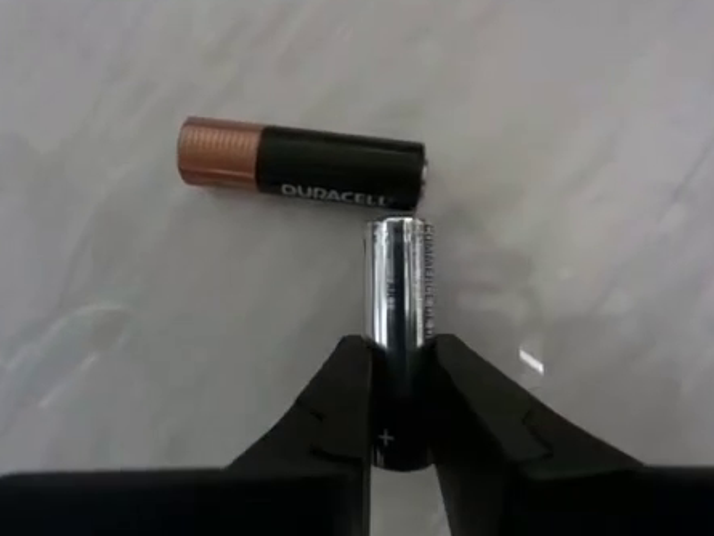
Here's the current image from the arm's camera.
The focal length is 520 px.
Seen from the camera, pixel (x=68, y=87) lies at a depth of 120 millimeters.
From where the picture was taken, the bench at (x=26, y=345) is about 120 millimeters away.
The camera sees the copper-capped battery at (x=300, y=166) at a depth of 106 millimeters.
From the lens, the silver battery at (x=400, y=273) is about 98 millimeters away.
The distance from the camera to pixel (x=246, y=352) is 117 millimeters.
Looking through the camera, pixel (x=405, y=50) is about 116 millimeters away.
